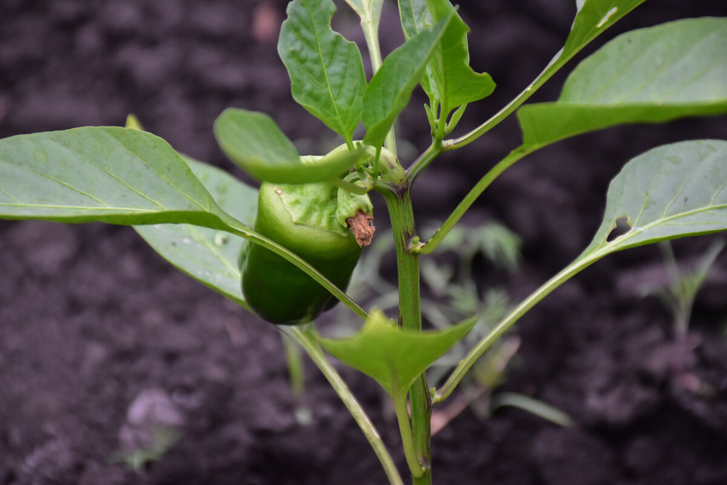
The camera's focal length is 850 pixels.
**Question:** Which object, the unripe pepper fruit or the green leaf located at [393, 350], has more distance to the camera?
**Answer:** the unripe pepper fruit

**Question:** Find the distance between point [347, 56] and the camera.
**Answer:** 14.2 in

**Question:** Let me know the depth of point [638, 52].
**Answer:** 12.8 in

